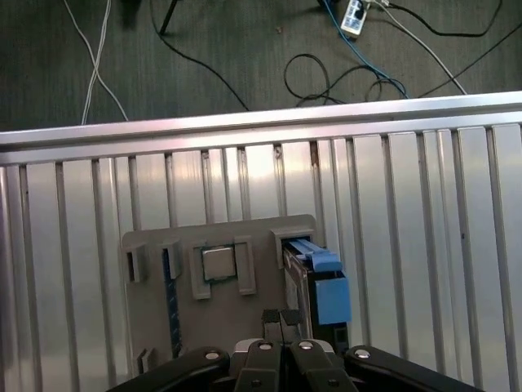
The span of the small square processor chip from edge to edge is 3.3 centimeters.
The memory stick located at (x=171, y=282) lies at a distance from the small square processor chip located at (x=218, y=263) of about 5.0 centimeters.
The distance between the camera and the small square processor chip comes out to 33.4 centimeters.
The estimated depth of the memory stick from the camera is 32.8 centimeters.
